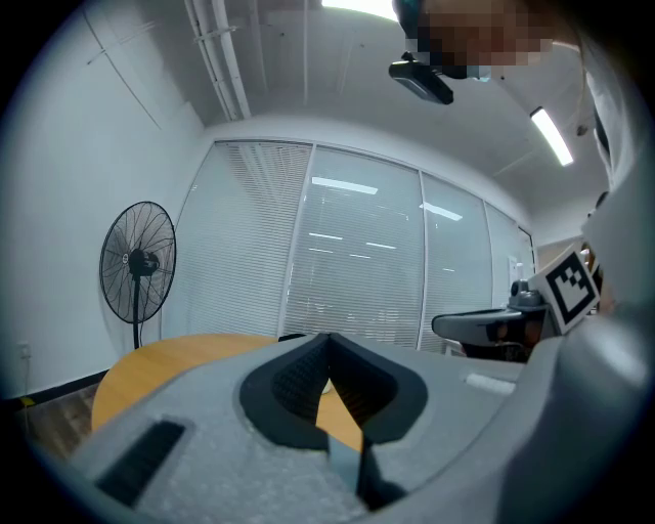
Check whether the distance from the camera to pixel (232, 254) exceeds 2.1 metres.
No.
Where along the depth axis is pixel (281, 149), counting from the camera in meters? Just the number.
1.222
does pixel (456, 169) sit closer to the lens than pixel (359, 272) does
No.
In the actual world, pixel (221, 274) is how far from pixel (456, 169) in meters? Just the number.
2.854
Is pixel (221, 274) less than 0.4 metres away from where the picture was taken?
No.
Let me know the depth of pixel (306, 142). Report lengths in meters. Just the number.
1.249
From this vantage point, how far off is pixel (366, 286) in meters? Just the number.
1.107
